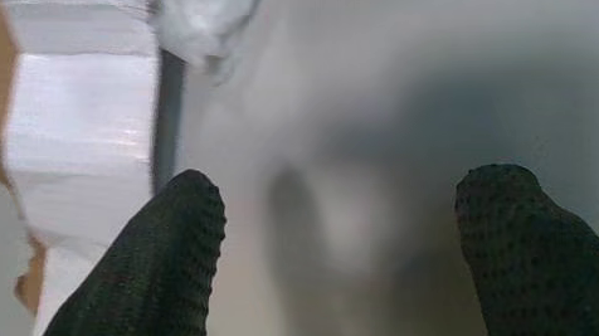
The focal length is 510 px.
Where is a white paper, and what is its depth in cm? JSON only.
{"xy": [76, 92], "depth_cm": 18.2}
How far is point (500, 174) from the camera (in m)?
0.088
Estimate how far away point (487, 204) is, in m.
0.086
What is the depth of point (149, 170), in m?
0.179
